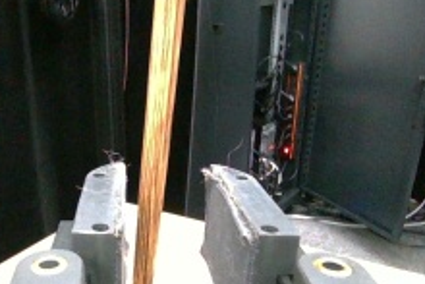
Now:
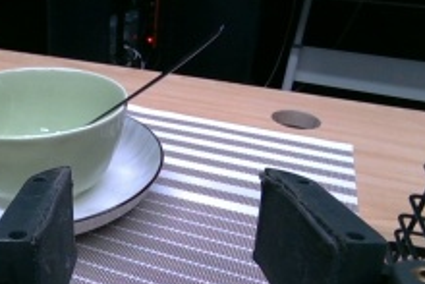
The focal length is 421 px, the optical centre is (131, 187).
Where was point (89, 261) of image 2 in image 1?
out of view
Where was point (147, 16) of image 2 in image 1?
[284, 128]
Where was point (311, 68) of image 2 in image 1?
out of view
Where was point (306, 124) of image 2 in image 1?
out of view
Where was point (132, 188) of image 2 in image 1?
out of view
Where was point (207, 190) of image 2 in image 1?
out of view
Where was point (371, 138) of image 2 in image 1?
out of view
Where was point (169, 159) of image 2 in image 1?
out of view
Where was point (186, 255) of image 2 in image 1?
out of view
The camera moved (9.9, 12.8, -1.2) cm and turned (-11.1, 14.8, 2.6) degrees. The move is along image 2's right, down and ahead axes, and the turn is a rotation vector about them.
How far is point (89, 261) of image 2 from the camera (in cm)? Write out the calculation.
Same point in image 1: out of view, so can't triangulate
Depth by eye: about 24.9 cm
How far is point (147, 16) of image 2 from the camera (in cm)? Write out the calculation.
Same point in image 1: (284, 128)
Lens distortion: small
With the camera's turn undone = (284, 128) rotated by (11.1, -14.8, -2.6) degrees = (169, 43)
Parallax in y = 43 - 16 = 27 px
Pixels from centre = 43 - 187 = -144 px
Depth = (focal length * move down - pixels from centre * move ahead) / parallax = (421 * 12.8 - (-144) * (-1.2)) / 27 = (5388.8 - 172.8) / 27 = 5216 / 27 = 193.2 cm
